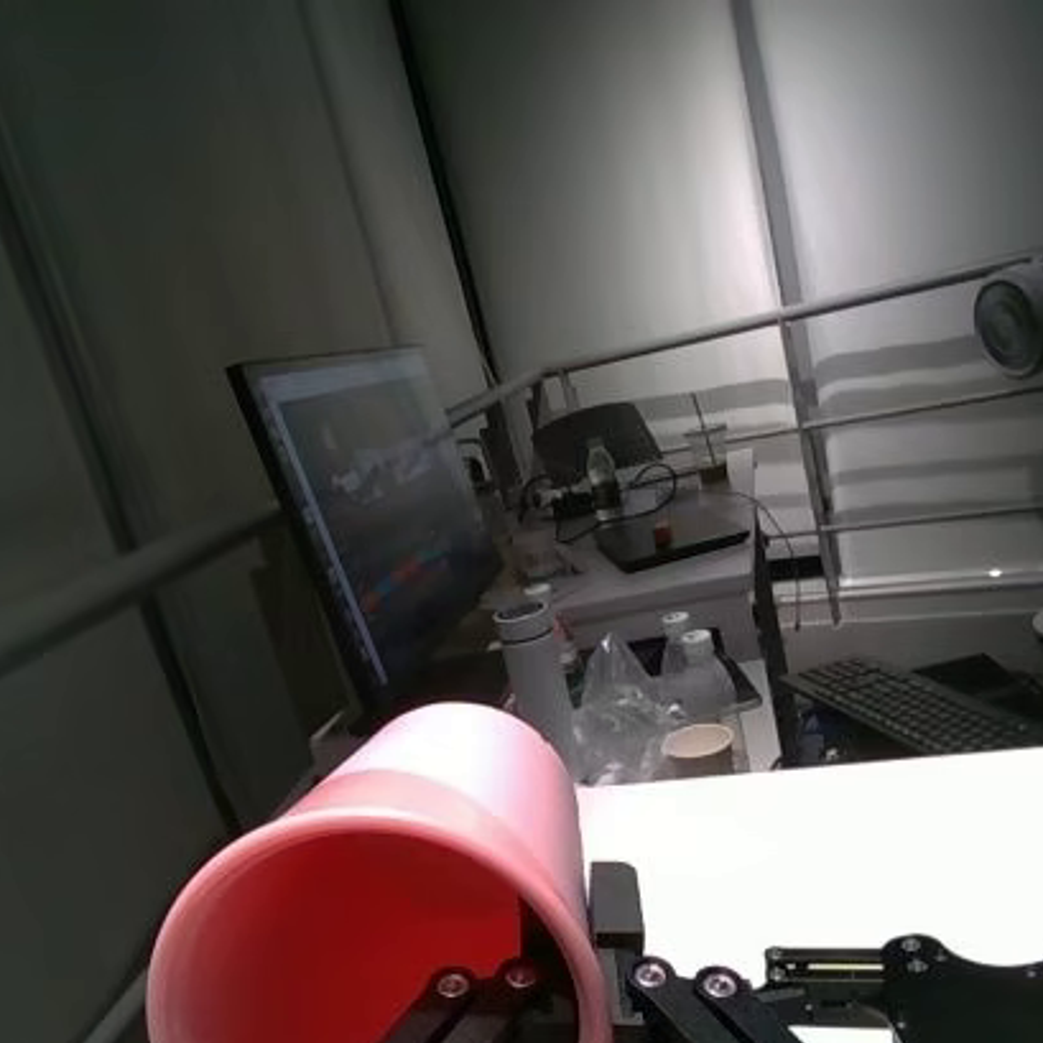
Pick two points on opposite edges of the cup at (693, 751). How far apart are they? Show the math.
Real span: about 6.9 cm
Opposite edges: (664, 751), (733, 751)
Span in pixels = 733 - 664 = 69 px
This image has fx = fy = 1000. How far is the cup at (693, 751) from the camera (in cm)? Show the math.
Depth = focal length * real span / span in pixels = 1000 * 6.9 / 69 = 100.0 cm
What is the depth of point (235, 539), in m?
1.185
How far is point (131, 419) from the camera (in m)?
1.318
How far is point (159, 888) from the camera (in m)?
1.211
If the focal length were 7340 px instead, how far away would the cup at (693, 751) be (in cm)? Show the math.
Depth = focal length * real span / span in pixels = 7340 * 6.9 / 69 = 734.0 cm
